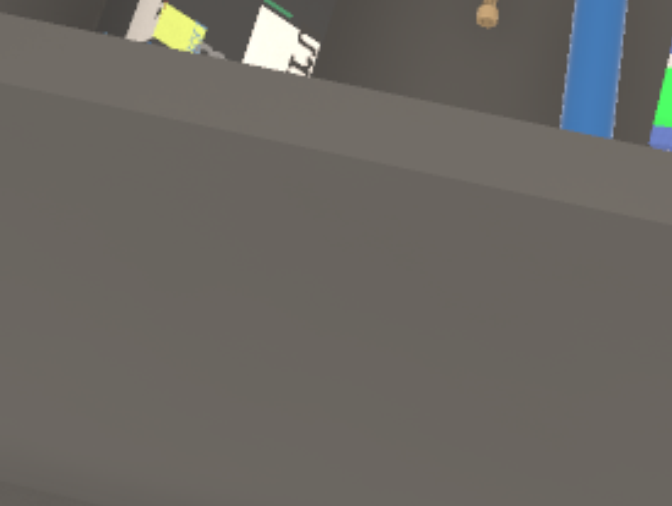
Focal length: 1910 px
Identify the one closer to the camera: the bolt at <489, 11> or point <438, 443>.
point <438, 443>
Length of the straight line joining the bolt at <489, 11> and point <438, 443>? Answer in m. Digits only.
0.192
Which one is farther, camera-wise: point <89, 265> or point <294, 55>?
point <294, 55>
Point <306, 130> and point <18, 365>: distance? Answer in m. Digits only.
0.147
